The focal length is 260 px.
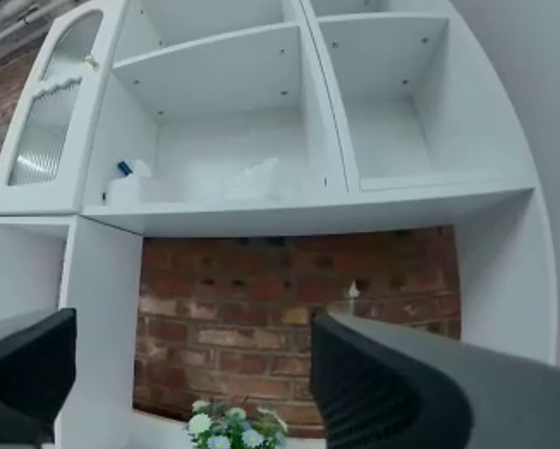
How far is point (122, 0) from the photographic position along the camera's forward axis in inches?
16.15

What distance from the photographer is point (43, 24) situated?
0.830 m

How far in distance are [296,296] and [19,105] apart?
816 millimetres

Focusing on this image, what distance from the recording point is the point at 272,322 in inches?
23.49

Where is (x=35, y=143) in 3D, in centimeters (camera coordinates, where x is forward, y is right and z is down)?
(35.3, -48.8, -15.8)

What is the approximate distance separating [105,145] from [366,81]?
569 mm

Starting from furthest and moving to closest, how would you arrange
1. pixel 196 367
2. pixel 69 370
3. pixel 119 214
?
pixel 196 367 > pixel 119 214 > pixel 69 370

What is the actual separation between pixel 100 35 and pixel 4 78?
1339mm

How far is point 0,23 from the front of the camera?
0.633 metres

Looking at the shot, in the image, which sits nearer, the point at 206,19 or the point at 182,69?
the point at 182,69

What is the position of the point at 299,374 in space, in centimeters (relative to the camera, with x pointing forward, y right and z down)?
(57.6, 5.9, 33.6)

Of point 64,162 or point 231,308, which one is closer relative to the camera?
point 64,162

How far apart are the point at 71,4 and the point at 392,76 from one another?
1.588 metres

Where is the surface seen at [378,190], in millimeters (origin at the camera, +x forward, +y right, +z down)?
(327, 122, -40)

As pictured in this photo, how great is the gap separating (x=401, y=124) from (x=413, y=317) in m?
0.434

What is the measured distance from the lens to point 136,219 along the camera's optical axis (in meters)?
0.367

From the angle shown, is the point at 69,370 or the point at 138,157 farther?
the point at 138,157

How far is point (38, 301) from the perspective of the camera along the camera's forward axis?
44.8cm

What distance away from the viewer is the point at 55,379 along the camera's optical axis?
5.3 centimetres

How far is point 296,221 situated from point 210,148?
320mm

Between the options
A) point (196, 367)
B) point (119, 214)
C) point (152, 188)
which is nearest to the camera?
point (119, 214)

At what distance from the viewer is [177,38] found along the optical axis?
630 millimetres

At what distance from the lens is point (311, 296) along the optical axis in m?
0.607
